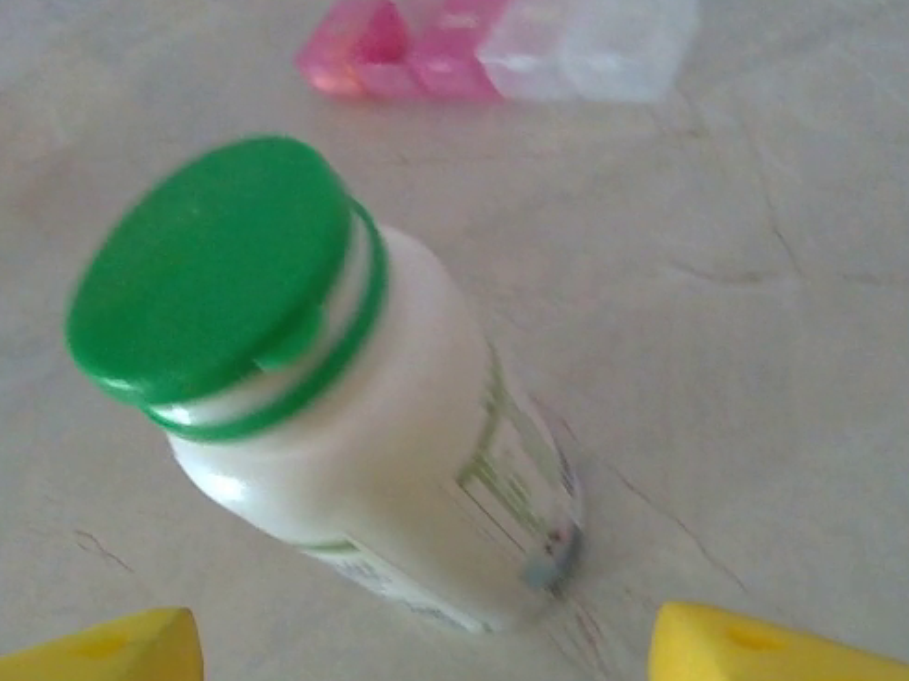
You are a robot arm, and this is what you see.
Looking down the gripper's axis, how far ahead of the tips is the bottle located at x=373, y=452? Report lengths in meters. 0.012 meters.
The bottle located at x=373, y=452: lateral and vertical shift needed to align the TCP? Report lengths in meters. Left 0.006 meters, then up 0.021 meters.
